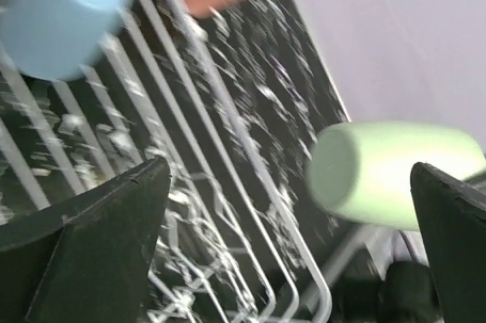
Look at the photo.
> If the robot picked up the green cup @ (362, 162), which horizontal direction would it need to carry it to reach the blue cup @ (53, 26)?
left
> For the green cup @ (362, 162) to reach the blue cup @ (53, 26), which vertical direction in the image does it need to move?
up
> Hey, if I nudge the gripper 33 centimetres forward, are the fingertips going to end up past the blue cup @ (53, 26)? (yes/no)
Yes
